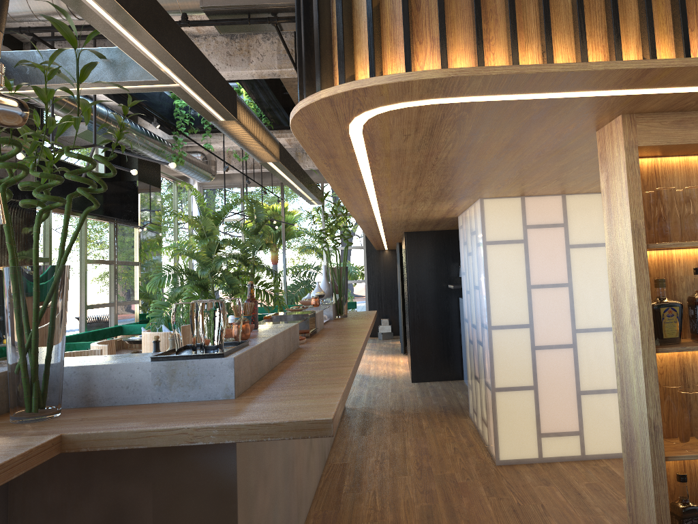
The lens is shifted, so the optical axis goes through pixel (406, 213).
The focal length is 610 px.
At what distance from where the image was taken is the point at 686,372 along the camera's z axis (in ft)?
7.91

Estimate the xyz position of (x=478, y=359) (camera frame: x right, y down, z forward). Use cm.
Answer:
(63, 127, 524)

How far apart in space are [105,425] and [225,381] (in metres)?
0.44

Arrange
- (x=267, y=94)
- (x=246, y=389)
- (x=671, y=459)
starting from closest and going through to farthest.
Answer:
(x=671, y=459), (x=246, y=389), (x=267, y=94)

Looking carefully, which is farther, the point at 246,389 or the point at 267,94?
the point at 267,94

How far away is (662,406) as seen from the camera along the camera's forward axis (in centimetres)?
235

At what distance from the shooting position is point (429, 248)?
829cm

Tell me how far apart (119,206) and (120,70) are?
867 centimetres

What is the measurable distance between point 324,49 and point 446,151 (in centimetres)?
98

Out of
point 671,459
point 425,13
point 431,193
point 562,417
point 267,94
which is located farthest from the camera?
point 267,94

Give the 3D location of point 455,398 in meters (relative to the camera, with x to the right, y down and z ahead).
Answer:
(0.57, 2.14, 7.01)

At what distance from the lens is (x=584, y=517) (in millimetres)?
3545

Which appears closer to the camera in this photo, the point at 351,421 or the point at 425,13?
the point at 425,13

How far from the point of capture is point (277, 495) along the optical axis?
2.90 m

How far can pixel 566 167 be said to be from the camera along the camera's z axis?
135 inches

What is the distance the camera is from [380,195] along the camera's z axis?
4252mm

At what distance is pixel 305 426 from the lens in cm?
185

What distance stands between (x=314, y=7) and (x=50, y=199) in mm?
1078

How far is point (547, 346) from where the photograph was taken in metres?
4.65

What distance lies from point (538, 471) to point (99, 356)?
3.16 meters

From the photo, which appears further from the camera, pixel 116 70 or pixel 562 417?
pixel 562 417

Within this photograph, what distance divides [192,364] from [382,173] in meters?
1.48

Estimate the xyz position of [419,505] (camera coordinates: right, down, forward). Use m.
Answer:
(0.08, 1.86, 3.86)
